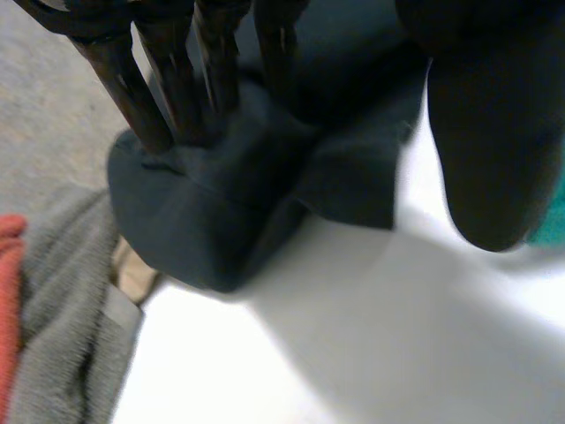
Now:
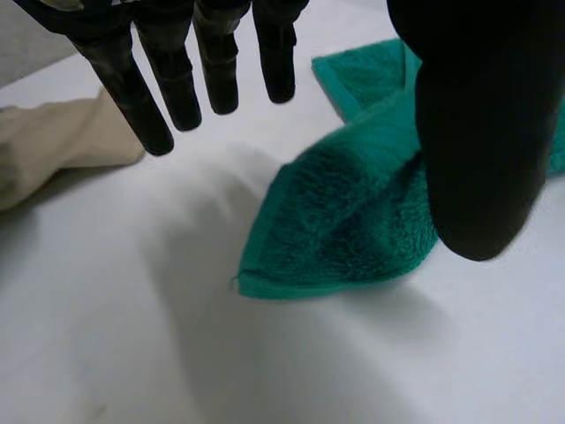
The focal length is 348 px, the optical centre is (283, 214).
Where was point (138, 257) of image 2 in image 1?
[334, 264]
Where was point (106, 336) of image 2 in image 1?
[345, 356]
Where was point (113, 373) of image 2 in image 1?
[379, 395]
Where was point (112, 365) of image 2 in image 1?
[372, 386]
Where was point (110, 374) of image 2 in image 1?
[376, 398]
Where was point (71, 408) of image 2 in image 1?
out of view
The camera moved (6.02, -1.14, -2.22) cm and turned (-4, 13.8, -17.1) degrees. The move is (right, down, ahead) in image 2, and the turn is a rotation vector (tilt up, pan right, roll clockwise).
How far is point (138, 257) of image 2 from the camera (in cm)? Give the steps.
Match in image 1: (334, 264)
Lens distortion: small
Corrected for the turn = (334, 264) rotated by (4, -13.8, 17.1) degrees = (238, 240)
Shift in x = 238 - 138 = 100 px
Pixels from centre = 238 - 283 = -45 px
Depth = (focal length * move right - pixels from centre * move ahead) / shift = (348 * 6.02 - (-45) * (-2.22)) / 100 = (2094.96 - 99.9) / 100 = 1995.06 / 100 = 20.0 cm
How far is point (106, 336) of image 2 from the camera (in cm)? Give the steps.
Match in image 1: (345, 356)
Lens distortion: small
Corrected for the turn = (345, 356) rotated by (4, -13.8, 17.1) degrees = (221, 328)
Shift in x = 221 - 106 = 115 px
Pixels from centre = 221 - 283 = -62 px
Depth = (focal length * move right - pixels from centre * move ahead) / shift = (348 * 6.02 - (-62) * (-2.22)) / 115 = (2094.96 - 137.64) / 115 = 1957.32 / 115 = 17.0 cm
